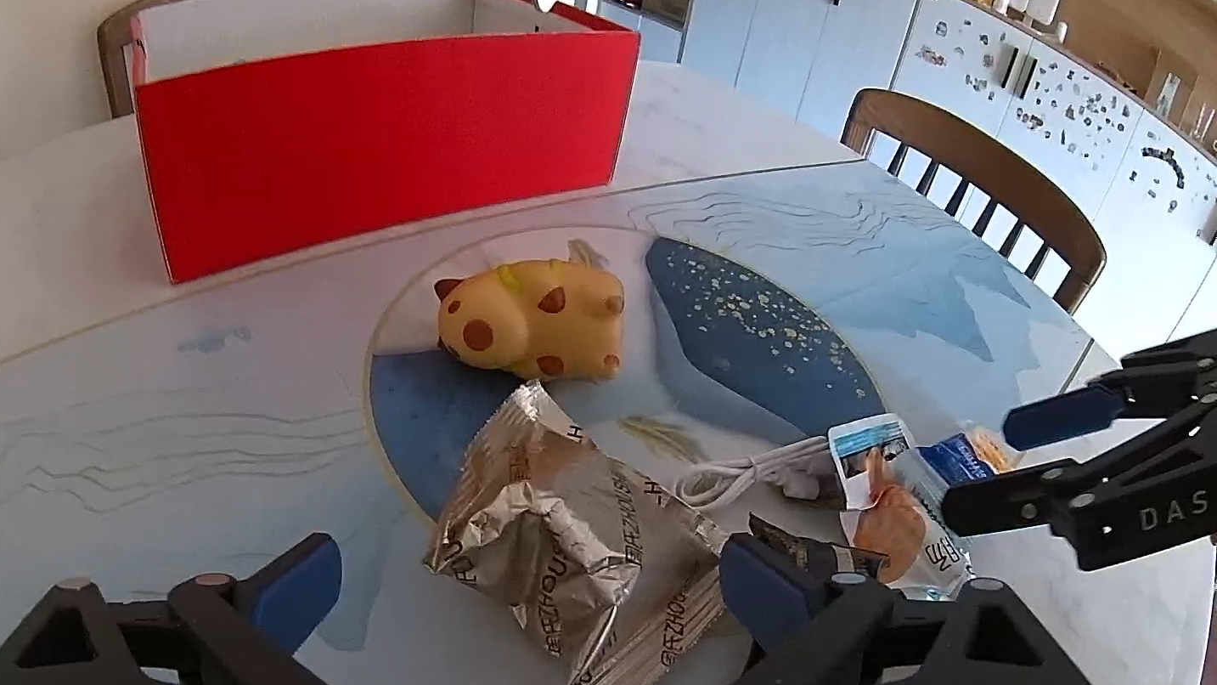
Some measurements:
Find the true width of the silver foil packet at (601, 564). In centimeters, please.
Probably around 5.8 centimeters.
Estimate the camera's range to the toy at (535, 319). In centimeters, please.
It's 23.9 centimeters away.
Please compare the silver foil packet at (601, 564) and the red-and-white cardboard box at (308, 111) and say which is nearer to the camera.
I'd say the silver foil packet.
